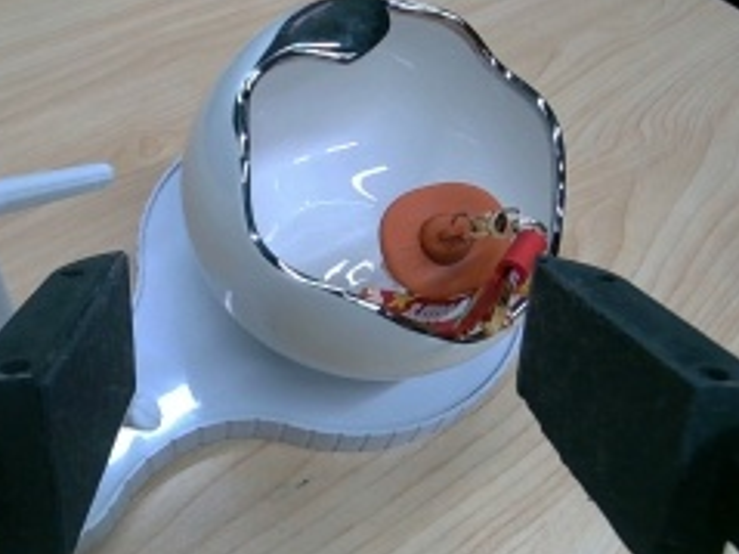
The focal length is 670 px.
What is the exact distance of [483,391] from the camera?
0.269 meters

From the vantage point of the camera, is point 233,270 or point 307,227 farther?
point 307,227

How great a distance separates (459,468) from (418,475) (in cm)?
1.6

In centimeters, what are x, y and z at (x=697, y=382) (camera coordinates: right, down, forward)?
(3.2, 1.0, 7.3)

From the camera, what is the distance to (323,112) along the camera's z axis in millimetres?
268

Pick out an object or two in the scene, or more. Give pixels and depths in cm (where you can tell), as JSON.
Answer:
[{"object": "bowl", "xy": [381, 184]}, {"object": "orange disc", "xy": [437, 230], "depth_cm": 21.4}]

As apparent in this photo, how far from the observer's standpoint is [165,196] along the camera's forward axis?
0.285 metres

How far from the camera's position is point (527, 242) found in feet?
0.570

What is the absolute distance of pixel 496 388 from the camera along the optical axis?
288 mm

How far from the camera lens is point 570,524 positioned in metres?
0.263

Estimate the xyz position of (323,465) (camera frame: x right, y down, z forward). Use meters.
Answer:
(-0.018, 0.070, 0.250)

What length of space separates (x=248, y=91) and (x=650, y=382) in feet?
0.485

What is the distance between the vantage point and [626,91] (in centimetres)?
42.6

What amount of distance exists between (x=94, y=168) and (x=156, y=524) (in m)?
0.129

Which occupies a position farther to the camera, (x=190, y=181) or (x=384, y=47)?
(x=384, y=47)

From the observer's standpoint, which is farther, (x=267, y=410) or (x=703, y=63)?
(x=703, y=63)

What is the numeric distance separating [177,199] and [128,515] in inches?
5.22

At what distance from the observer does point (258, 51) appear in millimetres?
200
